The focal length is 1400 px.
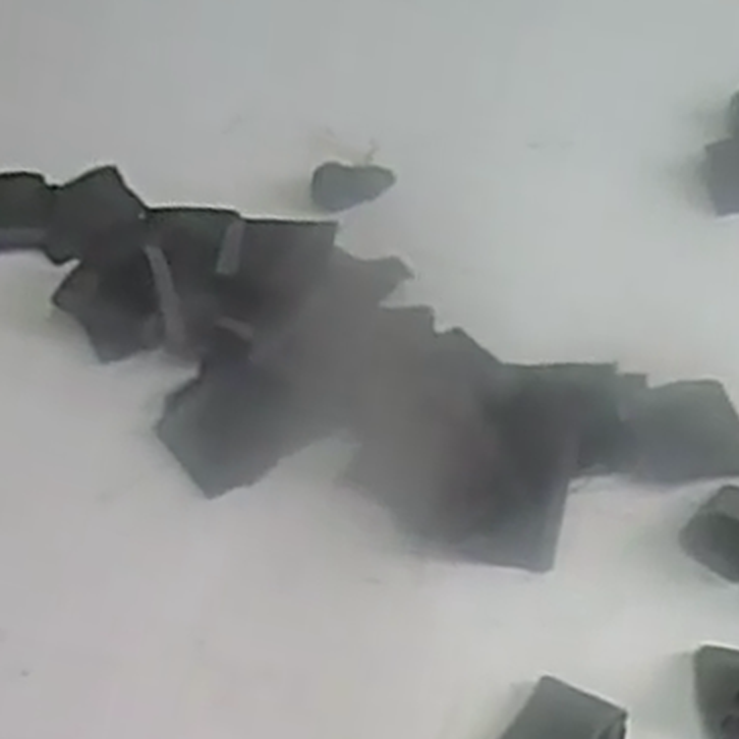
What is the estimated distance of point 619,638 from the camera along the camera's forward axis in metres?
0.503

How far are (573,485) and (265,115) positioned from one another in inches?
11.13

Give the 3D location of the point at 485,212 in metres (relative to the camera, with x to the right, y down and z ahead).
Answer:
(0.054, -0.073, 0.654)

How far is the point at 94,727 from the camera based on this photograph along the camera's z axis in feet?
1.591

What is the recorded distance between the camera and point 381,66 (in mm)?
748

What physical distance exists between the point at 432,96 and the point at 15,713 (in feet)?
1.276

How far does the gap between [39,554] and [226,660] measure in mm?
88

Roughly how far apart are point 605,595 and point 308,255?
0.205m

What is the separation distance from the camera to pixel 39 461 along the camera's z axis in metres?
0.565

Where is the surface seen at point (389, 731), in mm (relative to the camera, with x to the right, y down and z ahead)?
(7, 125, 477)

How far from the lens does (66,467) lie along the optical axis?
0.561m

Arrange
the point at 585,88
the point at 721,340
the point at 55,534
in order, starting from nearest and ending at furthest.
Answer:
the point at 55,534 → the point at 721,340 → the point at 585,88

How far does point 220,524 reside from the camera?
21.25 inches

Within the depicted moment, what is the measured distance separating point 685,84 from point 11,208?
34.1 cm

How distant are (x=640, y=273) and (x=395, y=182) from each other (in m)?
0.126

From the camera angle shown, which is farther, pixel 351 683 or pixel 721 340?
pixel 721 340

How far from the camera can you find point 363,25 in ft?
2.565

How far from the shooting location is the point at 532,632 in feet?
1.643

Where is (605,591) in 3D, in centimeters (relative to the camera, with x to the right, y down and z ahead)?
(8.8, 8.3, 51.5)

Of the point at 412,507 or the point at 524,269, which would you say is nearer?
the point at 412,507

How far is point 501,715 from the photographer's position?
1.573 ft

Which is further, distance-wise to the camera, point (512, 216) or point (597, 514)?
point (512, 216)

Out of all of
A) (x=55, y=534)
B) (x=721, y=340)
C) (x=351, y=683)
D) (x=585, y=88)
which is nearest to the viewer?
(x=351, y=683)
